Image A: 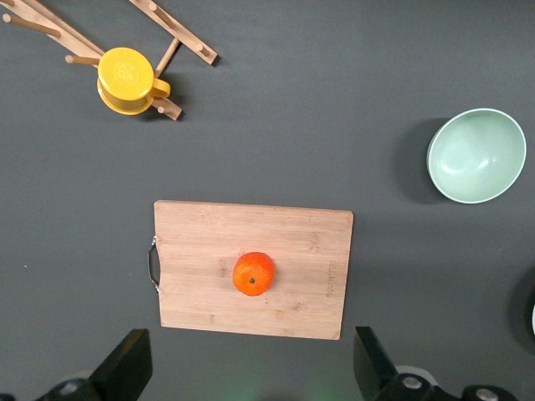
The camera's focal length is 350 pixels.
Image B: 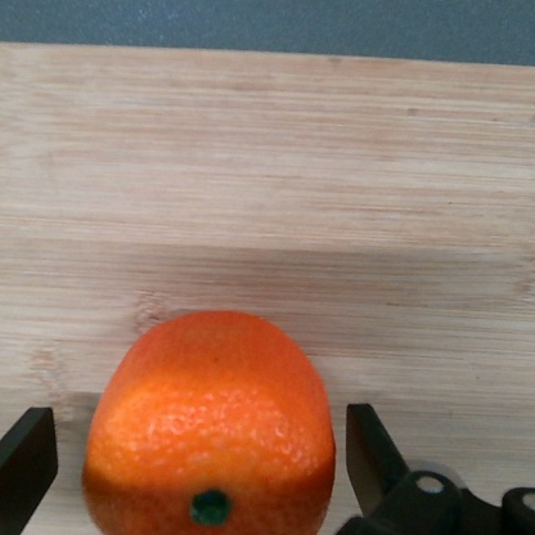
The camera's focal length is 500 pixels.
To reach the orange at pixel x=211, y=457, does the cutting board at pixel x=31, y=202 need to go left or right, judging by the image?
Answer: right
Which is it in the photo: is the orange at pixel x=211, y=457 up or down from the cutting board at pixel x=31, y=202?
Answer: down
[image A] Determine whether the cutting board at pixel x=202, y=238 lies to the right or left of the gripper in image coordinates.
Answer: left
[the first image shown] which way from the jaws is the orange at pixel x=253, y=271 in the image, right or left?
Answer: left
